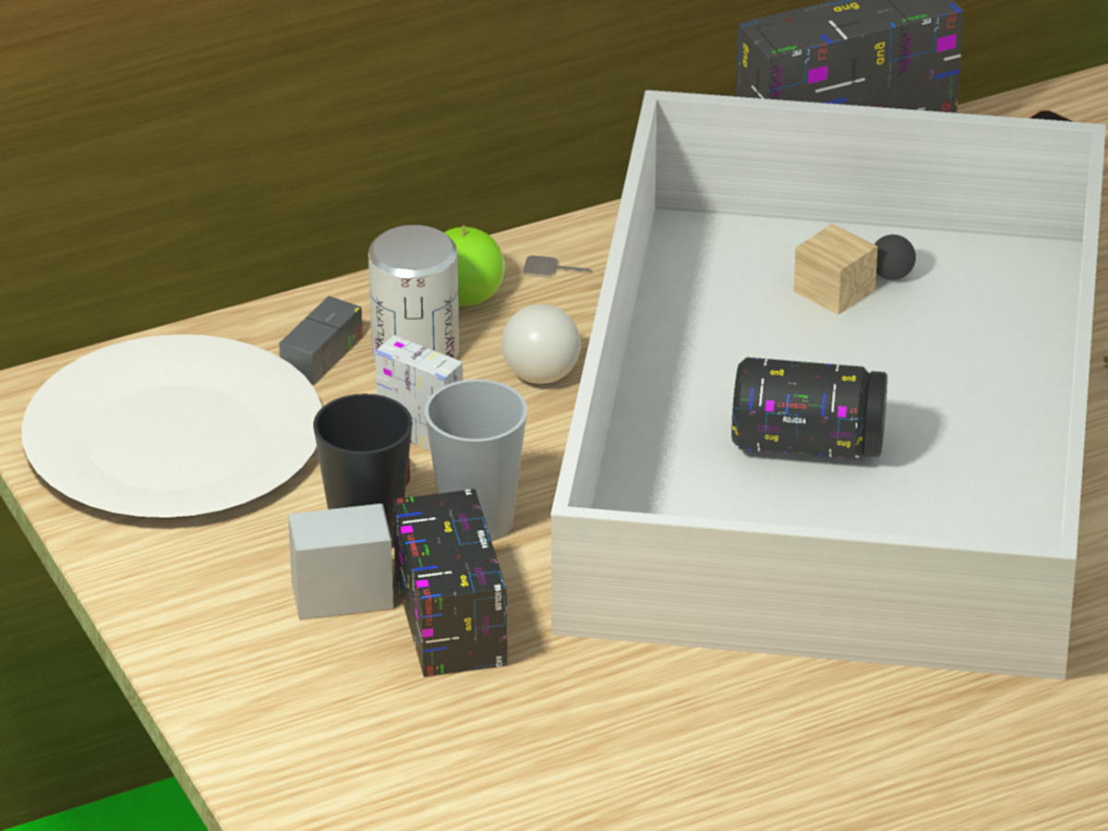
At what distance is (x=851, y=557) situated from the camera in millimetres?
3318

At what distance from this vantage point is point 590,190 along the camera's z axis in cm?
427.2

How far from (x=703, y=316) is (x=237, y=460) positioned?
0.44 m

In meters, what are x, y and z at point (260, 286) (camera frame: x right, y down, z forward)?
(-0.279, -0.123, 4.154)

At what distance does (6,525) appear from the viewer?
4178mm

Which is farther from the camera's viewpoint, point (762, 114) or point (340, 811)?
point (762, 114)

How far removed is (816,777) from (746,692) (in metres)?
0.11

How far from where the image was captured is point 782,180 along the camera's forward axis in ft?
12.57

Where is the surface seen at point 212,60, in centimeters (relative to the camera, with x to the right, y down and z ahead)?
(-31.2, -32.4, 398.1)

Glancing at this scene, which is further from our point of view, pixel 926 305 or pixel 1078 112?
pixel 1078 112

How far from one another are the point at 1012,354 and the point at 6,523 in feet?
3.43

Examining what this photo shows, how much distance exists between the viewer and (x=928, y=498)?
139.27 inches

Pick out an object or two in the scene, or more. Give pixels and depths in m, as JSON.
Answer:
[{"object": "can", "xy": [415, 289], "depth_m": 3.614}, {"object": "box", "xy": [322, 338], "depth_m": 3.661}]

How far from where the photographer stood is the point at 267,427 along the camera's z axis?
3.61m

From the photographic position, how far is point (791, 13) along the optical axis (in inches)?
151.26

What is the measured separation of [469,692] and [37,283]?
866 mm

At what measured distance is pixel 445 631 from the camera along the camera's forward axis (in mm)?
3341
